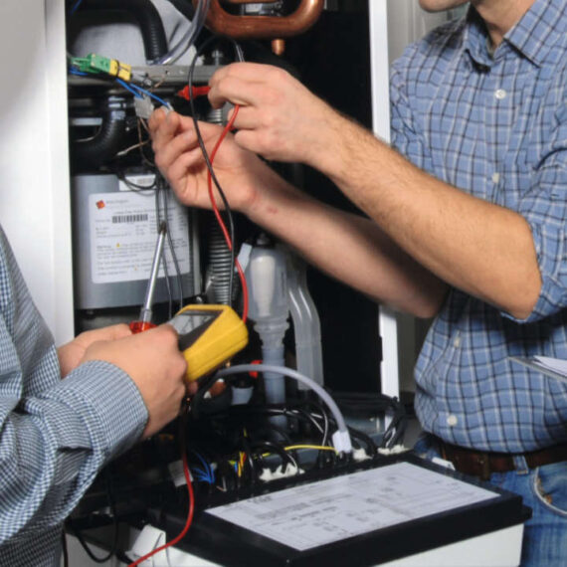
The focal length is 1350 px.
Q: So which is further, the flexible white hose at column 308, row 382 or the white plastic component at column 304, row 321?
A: The white plastic component is deeper.
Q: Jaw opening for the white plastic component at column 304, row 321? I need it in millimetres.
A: Best guess: 38 mm.
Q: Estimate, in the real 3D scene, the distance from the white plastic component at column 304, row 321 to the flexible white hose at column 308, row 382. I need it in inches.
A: About 12.6 in apart.
